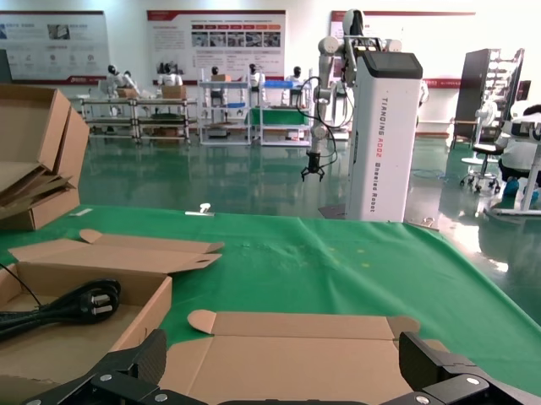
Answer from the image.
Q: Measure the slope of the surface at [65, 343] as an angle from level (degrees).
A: 3
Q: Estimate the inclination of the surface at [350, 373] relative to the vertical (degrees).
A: 88
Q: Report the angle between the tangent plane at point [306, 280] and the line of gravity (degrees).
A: 90
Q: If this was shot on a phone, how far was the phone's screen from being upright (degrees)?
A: 20
